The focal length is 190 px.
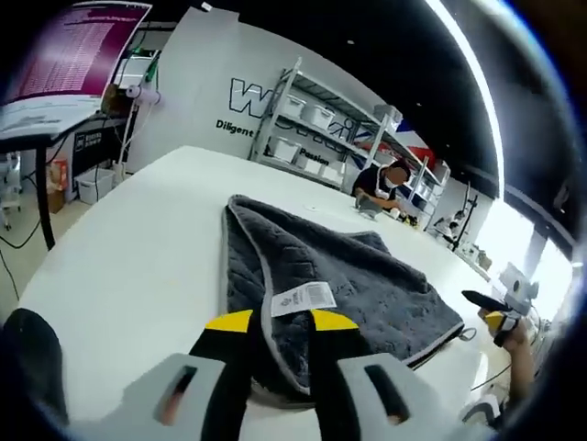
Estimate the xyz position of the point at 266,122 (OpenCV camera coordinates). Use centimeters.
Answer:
(-29.2, -133.3, 233.8)

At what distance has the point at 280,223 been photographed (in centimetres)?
31.0

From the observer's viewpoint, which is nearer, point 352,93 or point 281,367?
point 281,367

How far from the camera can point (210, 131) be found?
2200mm

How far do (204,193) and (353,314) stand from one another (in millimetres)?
348

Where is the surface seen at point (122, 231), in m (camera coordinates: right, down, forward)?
(-0.198, 0.011, 0.168)

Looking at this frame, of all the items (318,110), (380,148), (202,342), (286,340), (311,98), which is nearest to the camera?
(202,342)

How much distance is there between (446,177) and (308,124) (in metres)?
4.313

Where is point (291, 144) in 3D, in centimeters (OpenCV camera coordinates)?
(3.6, -94.6, 222.9)

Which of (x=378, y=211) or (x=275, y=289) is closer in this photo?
(x=275, y=289)

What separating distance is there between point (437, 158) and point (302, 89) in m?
4.304

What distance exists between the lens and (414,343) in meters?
0.149

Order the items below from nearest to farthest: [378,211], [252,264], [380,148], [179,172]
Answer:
[252,264], [179,172], [378,211], [380,148]

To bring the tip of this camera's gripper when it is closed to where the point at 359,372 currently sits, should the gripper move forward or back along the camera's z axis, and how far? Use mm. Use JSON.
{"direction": "back", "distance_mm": 72}

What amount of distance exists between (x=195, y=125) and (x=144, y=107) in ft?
2.579

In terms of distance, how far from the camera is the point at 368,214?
0.877 metres

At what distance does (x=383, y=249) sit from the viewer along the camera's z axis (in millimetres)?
376

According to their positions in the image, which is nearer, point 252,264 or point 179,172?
point 252,264

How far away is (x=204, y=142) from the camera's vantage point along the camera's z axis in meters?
2.245

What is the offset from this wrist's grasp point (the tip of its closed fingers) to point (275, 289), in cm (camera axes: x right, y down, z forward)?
(-0.9, 1.0, 4.4)

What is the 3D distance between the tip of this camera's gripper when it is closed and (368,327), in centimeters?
9.9

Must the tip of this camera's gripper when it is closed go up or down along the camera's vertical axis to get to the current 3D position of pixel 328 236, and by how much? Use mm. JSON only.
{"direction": "up", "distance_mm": 28}

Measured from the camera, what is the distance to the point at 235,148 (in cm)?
243.7

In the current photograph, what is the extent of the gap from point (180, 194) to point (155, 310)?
25.7 centimetres

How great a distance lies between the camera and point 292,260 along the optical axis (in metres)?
0.187

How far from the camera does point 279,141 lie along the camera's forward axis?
2.165 metres

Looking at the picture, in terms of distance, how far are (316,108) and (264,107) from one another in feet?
2.666
